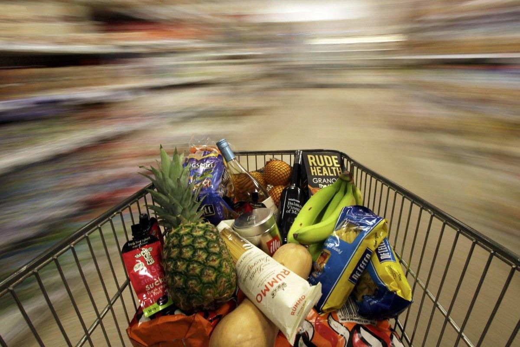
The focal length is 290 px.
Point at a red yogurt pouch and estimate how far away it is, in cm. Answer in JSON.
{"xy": [146, 271], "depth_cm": 44.7}
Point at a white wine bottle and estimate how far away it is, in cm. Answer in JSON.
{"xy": [245, 182], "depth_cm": 72.0}
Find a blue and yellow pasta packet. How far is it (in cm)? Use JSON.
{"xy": [346, 255], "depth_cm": 45.9}
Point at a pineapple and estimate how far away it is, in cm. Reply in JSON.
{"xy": [190, 241], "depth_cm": 43.1}
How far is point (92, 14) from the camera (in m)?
0.573
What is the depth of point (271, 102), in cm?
95.6
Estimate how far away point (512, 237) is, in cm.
67.7
